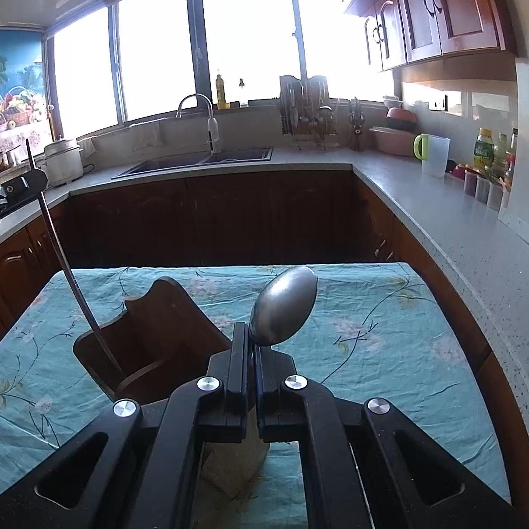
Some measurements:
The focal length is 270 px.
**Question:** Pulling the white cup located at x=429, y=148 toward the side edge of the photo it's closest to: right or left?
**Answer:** Right.

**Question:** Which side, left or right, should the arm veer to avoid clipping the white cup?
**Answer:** Left.

